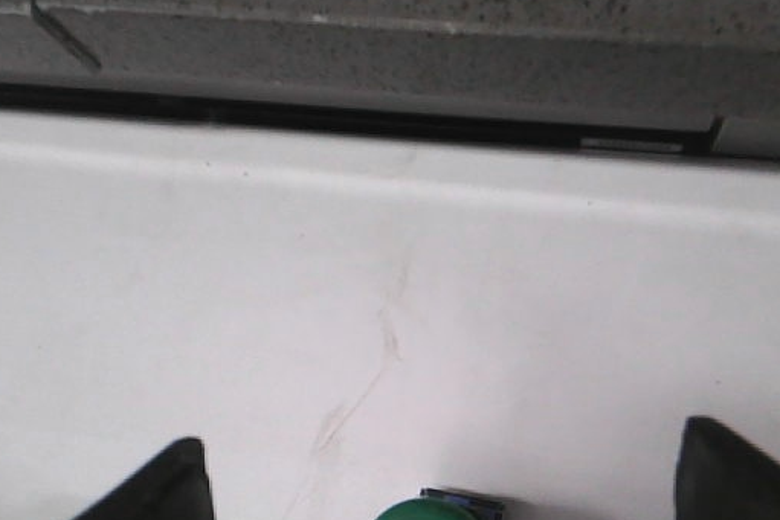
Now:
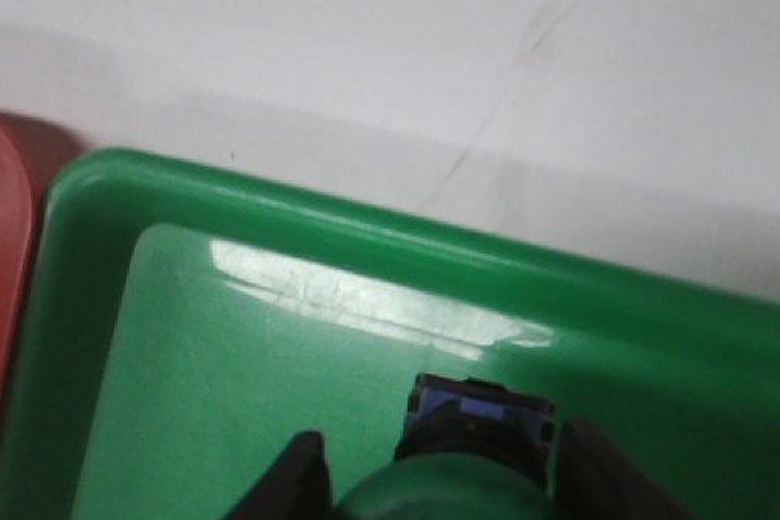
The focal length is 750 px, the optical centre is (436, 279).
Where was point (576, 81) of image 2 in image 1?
[359, 470]
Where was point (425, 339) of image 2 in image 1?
out of view
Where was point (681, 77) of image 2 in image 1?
[438, 463]
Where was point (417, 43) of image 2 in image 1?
[234, 444]
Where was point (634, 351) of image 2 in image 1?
out of view
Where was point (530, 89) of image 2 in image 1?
[324, 478]
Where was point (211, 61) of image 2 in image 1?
[67, 469]
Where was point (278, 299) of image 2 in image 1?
out of view
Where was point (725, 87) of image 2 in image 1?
[472, 470]
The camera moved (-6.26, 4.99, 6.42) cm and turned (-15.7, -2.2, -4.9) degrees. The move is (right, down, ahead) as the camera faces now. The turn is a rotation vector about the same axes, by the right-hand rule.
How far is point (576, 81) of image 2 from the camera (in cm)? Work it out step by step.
Match in image 1: (359, 470)
Lens distortion: small
Corrected for the turn = (359, 470) rotated by (15.7, 2.2, 4.9) degrees = (383, 255)
Disparity in x = 383 - 576 = -193 px
Pixels from centre = 383 - 436 = -53 px
Depth = (focal length · move right - pixels from centre · move ahead) / disparity = (750 · (-6.26) - (-53) · 6.42) / (-193) = (-4695 - (-340.26)) / (-193) = -4354.74 / (-193) = 22.6 cm
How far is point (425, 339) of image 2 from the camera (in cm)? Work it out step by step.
Match in image 1: out of view, so can't triangulate
Depth ≈ 23.3 cm
